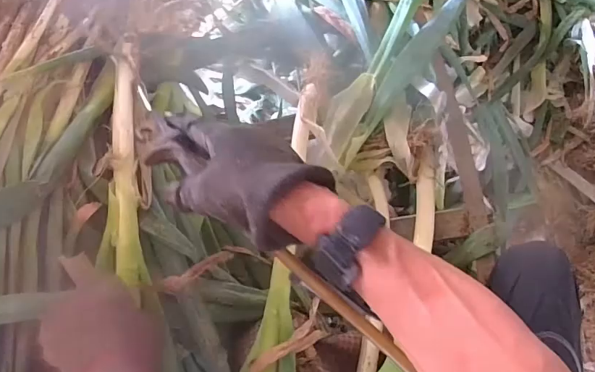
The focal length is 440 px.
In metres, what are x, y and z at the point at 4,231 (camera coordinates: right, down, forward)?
(-0.286, 0.035, 0.368)

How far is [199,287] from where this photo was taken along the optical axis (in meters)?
0.440

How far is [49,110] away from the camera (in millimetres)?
457

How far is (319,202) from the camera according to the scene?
11.77 inches

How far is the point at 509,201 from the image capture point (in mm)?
804

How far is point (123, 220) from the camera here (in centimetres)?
41.5

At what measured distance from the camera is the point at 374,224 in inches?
11.21

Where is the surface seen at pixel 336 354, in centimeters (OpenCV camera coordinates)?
(5.0, 18.6, 47.8)

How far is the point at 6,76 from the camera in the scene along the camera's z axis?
1.366 feet

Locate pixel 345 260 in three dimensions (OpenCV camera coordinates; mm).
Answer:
(32, 47, 289)

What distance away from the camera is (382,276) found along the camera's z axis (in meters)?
0.277

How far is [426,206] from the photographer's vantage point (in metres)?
0.569
